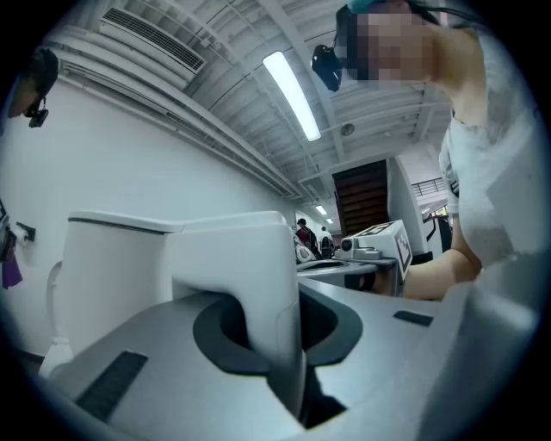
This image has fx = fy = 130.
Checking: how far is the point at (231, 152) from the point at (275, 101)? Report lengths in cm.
Around 101.6 centimetres
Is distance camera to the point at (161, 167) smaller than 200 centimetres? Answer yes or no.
Yes
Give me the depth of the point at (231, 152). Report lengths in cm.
Around 181.3 centimetres
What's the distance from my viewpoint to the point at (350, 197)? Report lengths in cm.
Around 287.1 centimetres
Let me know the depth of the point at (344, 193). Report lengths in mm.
Around 2784 millimetres
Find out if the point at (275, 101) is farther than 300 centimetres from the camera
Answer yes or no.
No
